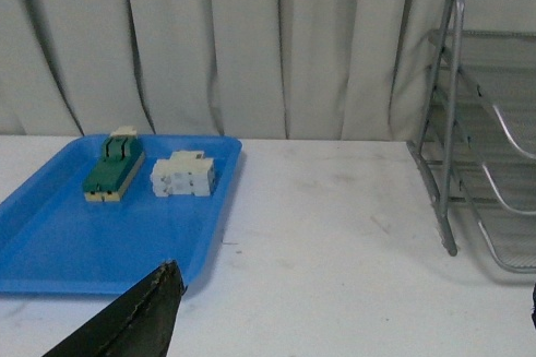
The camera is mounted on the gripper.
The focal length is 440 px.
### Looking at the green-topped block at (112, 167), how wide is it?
5.6 centimetres

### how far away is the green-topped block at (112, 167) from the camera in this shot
59.1 centimetres

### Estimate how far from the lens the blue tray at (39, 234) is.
51.5 centimetres

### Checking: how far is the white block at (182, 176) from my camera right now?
57.1 centimetres

